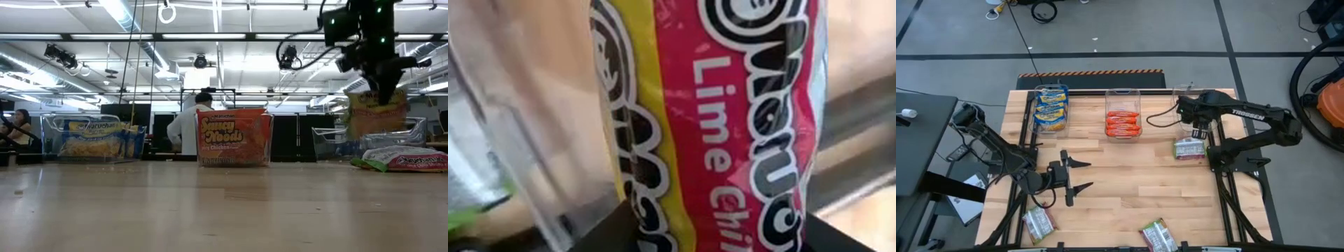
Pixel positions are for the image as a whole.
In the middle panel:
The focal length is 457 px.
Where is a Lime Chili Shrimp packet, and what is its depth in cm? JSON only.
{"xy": [730, 93], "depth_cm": 6.9}
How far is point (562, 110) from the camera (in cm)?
24.6
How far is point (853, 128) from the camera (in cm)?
34.2
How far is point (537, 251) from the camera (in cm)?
26.3
